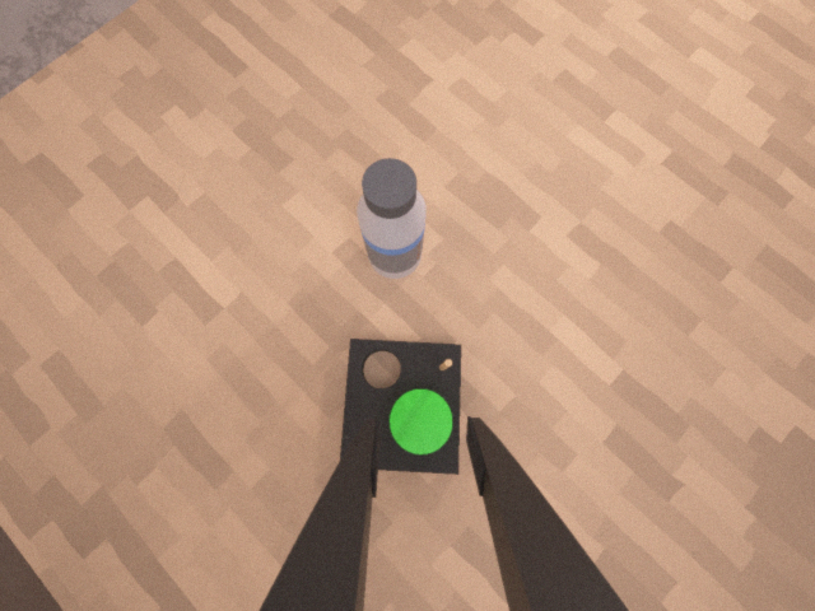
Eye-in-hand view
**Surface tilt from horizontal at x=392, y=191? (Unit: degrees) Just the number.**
0

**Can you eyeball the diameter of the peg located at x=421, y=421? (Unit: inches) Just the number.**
1.6

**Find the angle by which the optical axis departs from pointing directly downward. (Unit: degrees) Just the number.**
13

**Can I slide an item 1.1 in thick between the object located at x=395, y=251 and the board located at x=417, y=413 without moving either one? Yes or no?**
yes

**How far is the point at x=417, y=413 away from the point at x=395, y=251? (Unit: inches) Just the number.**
4.2

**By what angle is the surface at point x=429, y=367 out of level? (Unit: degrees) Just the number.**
0

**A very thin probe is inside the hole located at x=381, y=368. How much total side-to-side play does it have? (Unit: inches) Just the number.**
1.1

